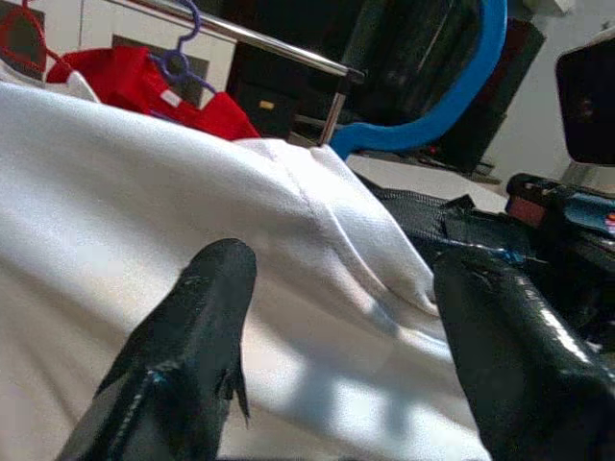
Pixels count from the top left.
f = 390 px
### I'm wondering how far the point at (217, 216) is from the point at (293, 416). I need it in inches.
It comes to 2.7 inches.

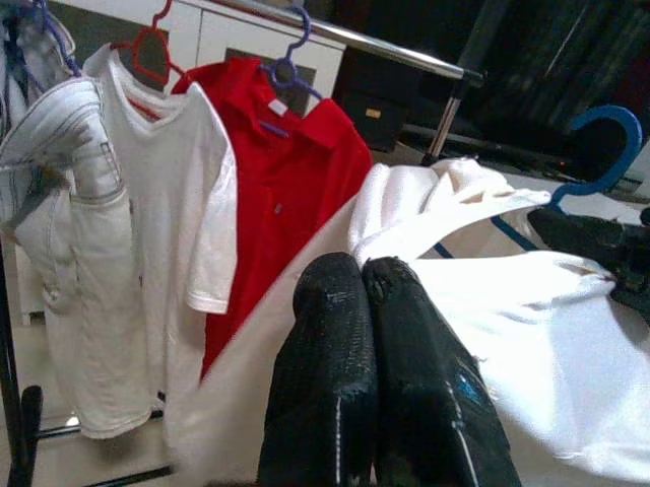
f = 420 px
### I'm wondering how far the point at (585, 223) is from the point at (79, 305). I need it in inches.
It comes to 21.2 inches.

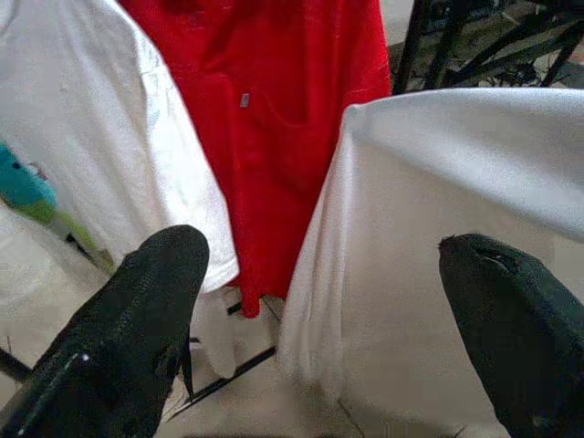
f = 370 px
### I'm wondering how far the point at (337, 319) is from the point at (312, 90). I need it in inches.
It comes to 11.5 inches.

